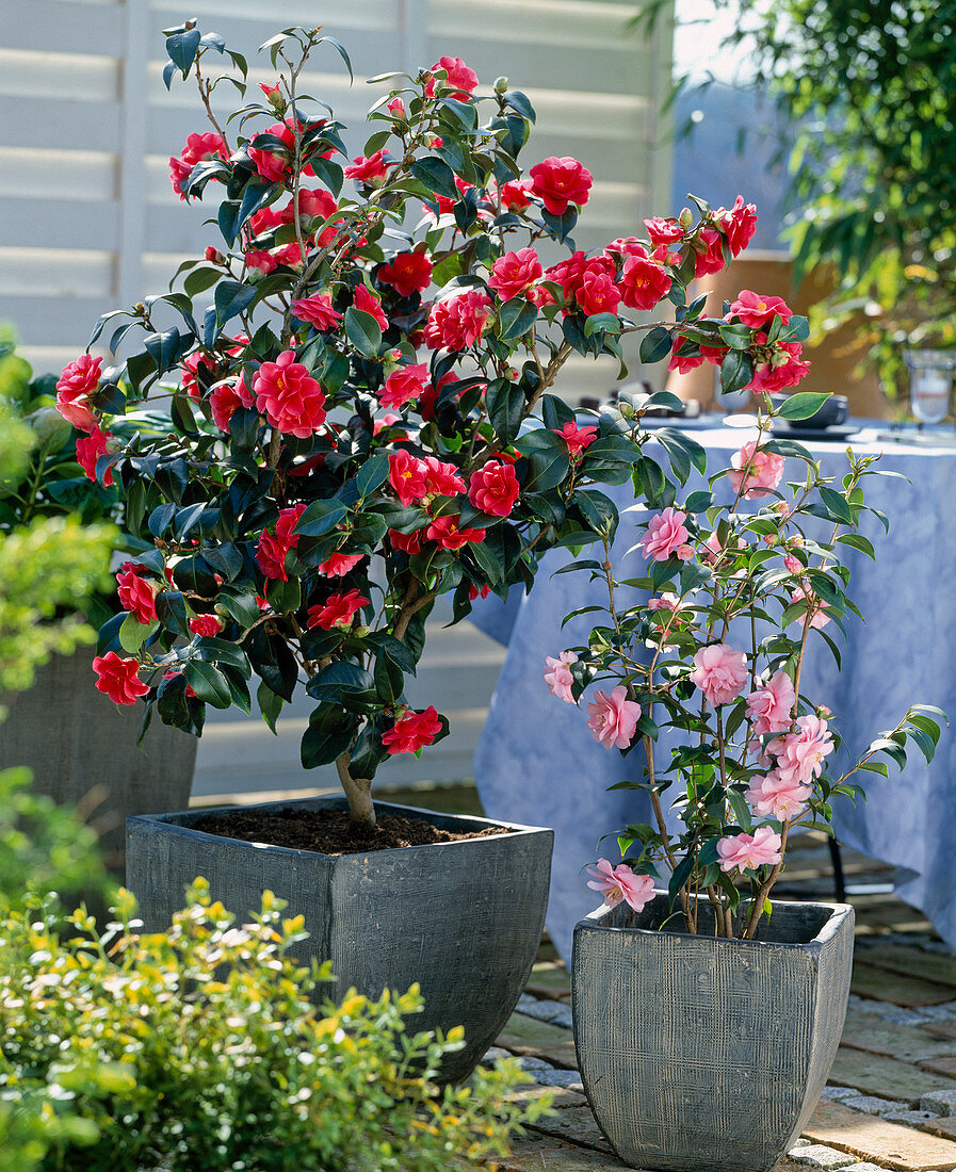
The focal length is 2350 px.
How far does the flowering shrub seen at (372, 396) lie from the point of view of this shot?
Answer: 2496 millimetres.
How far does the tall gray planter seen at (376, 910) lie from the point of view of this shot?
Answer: 2380 millimetres.
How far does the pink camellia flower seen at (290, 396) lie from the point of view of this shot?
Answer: 2250 millimetres.
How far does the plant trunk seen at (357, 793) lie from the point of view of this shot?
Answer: 2535 millimetres.
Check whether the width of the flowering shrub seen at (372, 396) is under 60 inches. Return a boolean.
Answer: True
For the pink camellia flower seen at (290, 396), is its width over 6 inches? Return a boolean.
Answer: False
